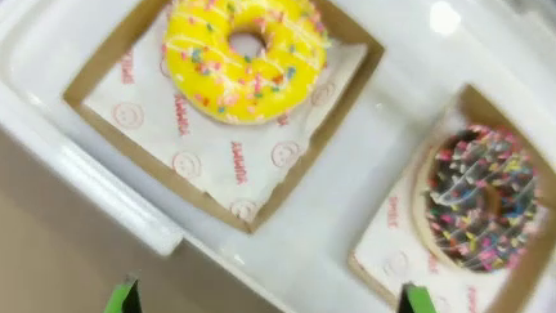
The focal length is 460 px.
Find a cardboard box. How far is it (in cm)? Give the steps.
Position in the image: (342, 27)
Edge pixels: (135, 7), (321, 150)
Size in the image = sqrt((321 - 135)**2 + (150 - 7)**2) = 235 px
Real size ~ 13.6 cm
Depth = focal length * real size / size in the image = 460 * 13.6 / 235 = 26.6 cm
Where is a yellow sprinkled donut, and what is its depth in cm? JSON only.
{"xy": [234, 88], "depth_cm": 24.8}
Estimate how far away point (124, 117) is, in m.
0.266
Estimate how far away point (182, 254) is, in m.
0.275
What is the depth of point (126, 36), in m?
0.258
